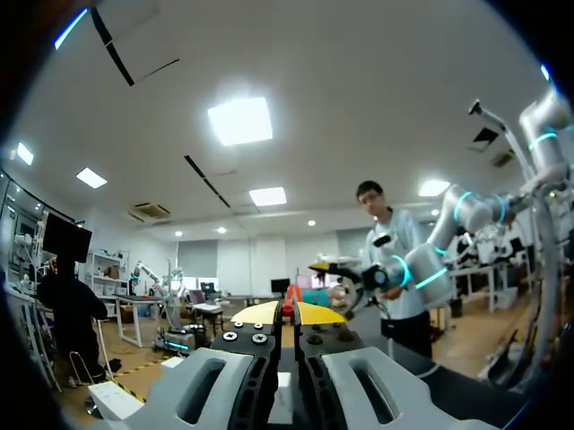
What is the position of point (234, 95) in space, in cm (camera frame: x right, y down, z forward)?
(-52.5, -117.7, 143.0)

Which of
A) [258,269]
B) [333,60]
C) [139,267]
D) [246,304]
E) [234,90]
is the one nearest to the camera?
[333,60]

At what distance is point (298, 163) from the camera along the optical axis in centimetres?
258.5

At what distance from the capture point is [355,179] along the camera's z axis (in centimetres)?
311.4

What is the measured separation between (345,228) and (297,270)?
184.7 cm

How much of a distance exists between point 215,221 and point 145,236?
2.509 m

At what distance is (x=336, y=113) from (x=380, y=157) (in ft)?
3.760

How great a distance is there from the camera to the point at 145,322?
2.961 m

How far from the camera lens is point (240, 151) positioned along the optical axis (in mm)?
2228

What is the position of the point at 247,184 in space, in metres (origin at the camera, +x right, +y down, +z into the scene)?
(-0.709, -0.606, 2.980)

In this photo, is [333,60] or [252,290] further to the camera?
[252,290]

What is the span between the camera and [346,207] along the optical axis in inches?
160.85

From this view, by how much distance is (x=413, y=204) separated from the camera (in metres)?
4.246

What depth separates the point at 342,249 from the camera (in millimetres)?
5204

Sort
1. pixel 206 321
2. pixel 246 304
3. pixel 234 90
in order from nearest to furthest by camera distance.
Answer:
pixel 234 90 → pixel 206 321 → pixel 246 304

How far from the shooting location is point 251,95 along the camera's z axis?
57.66 inches

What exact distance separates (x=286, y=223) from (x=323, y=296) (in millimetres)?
2842

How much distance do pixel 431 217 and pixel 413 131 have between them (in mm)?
4316

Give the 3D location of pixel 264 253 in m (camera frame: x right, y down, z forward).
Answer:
(-0.758, 0.891, 5.289)

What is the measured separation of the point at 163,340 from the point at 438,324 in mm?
3818

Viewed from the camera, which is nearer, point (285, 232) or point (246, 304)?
point (246, 304)

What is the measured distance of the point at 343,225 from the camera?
5076 mm

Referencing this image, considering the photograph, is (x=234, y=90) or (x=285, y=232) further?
(x=285, y=232)
